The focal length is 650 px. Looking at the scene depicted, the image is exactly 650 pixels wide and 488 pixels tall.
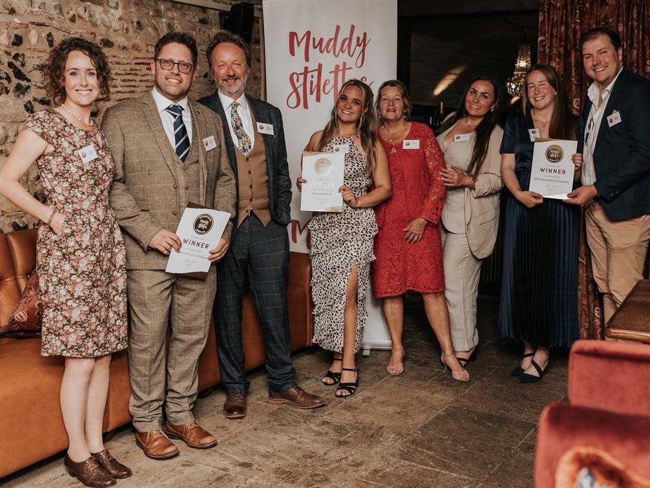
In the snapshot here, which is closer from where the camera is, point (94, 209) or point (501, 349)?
point (94, 209)

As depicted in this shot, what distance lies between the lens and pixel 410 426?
331cm

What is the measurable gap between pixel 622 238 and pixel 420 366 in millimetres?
1485

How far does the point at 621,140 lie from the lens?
138 inches

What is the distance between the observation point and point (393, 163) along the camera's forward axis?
398 cm

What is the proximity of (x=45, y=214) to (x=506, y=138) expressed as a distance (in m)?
2.63

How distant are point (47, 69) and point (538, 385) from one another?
124 inches

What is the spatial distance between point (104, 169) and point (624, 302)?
2106mm

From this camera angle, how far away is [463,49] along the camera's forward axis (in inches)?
408

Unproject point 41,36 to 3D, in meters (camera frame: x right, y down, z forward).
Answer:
(-1.57, -1.15, 3.60)

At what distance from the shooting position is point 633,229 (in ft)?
11.8

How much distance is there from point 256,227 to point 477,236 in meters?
1.46

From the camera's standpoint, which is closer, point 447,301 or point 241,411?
point 241,411

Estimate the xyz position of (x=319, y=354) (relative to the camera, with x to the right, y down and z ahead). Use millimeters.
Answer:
(-38, 765, 4509)

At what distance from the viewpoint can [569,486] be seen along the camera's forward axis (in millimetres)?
1238

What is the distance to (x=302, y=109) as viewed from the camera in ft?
15.0

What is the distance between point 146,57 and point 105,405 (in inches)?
92.1

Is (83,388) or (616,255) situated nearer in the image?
(83,388)

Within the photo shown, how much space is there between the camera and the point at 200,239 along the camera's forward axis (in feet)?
9.90

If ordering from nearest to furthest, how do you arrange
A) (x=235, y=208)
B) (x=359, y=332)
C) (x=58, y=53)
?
(x=58, y=53), (x=235, y=208), (x=359, y=332)

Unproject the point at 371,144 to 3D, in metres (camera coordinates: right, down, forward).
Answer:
(0.27, -0.58, 3.79)

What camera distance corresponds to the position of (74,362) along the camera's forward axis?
8.94ft

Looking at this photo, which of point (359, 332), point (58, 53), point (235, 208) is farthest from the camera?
point (359, 332)
